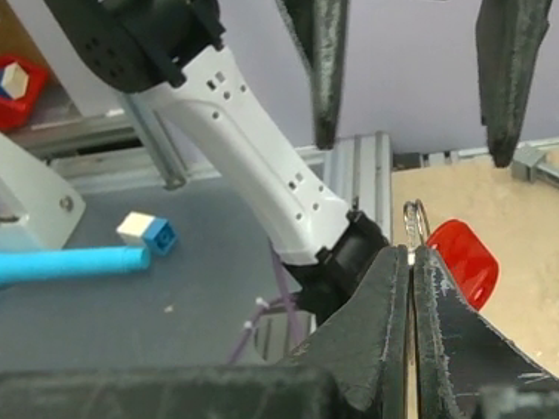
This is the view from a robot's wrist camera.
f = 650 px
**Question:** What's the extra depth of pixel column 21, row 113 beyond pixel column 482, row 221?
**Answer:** ~45.6 cm

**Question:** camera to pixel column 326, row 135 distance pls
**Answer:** ~16.2 cm

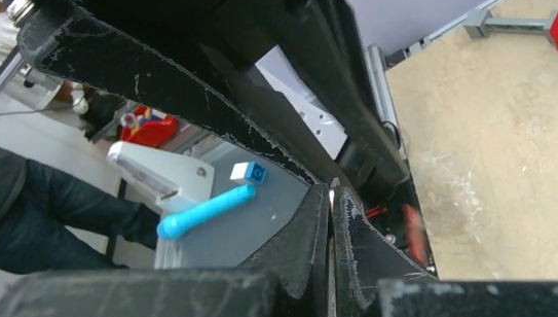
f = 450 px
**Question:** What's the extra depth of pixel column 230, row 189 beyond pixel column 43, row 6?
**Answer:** ~78.2 cm

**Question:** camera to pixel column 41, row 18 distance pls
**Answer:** ~11.7 cm

